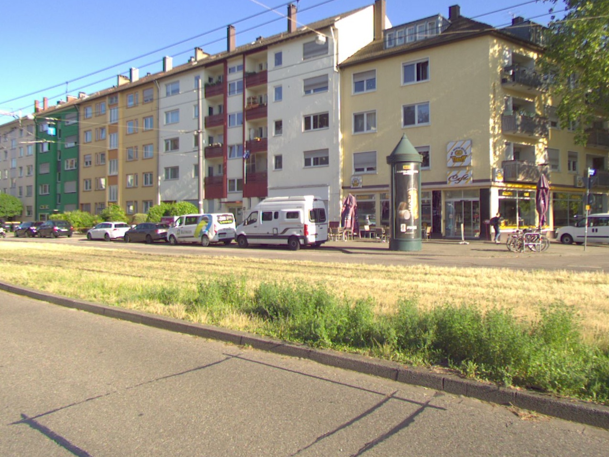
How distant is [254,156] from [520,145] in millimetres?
20658

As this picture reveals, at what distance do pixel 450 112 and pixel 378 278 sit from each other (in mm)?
21645

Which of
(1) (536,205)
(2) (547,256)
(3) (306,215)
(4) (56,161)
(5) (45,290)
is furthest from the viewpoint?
(4) (56,161)

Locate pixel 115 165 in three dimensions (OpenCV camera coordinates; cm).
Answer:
(-2110, -682, 5350)

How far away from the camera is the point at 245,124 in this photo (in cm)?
4087

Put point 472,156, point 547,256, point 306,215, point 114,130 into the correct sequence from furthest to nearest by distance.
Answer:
point 114,130 > point 472,156 > point 306,215 > point 547,256

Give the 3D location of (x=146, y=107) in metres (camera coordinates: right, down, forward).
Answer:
(-16.49, -12.30, 49.77)

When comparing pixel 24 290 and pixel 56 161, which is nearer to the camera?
pixel 24 290

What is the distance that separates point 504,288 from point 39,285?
974cm

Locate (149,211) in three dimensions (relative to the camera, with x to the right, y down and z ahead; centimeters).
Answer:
(-1419, -156, 4420)

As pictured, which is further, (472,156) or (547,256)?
(472,156)

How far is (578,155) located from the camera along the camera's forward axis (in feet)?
111

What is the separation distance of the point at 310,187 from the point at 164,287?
86.8 ft

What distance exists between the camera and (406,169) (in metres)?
21.8

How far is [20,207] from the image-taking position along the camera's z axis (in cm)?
6761

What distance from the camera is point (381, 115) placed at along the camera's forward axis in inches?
1296

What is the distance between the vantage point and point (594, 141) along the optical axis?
3371 cm

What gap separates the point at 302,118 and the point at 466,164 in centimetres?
1356

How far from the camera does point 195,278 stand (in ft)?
38.0

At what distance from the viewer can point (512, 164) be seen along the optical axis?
1123 inches

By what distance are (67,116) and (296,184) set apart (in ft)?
129

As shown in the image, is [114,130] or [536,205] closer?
[536,205]

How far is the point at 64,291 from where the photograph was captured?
9.52 meters
